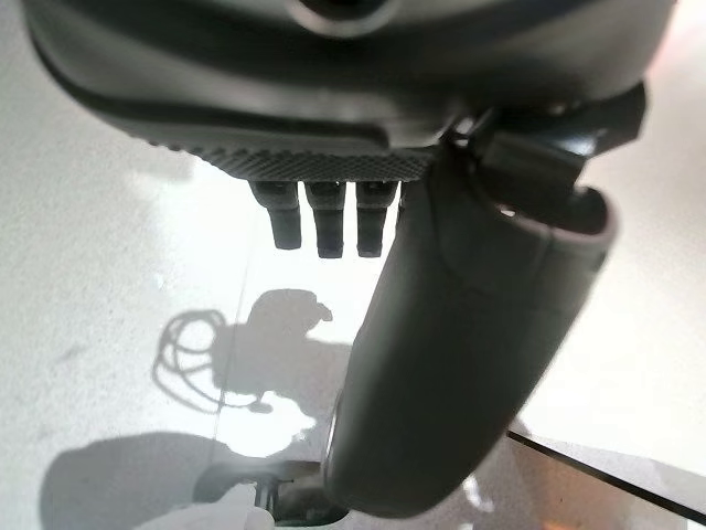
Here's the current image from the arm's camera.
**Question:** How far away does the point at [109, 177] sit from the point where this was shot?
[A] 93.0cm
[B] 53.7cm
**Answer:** [B]

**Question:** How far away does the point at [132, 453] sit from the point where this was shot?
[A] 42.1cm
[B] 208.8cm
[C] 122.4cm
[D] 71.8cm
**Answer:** [A]

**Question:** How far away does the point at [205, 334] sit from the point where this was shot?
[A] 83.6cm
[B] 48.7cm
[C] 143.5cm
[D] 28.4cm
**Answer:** [B]

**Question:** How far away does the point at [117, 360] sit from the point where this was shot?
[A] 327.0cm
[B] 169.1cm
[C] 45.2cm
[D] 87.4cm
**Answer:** [C]

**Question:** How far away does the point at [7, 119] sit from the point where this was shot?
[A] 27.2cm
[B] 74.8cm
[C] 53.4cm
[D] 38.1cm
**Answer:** [C]

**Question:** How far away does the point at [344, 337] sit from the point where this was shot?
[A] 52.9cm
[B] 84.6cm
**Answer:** [A]

